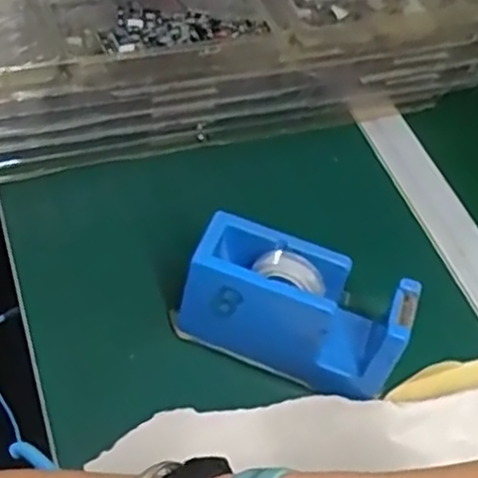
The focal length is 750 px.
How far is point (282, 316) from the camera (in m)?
0.43
